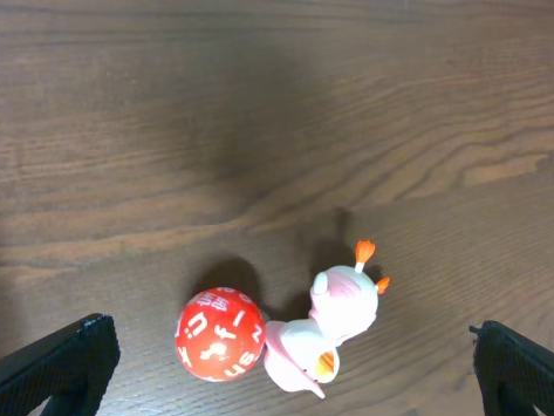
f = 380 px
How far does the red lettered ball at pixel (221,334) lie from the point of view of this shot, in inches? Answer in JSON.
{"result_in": 9.7}
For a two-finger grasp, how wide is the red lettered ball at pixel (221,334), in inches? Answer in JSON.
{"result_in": 2.4}
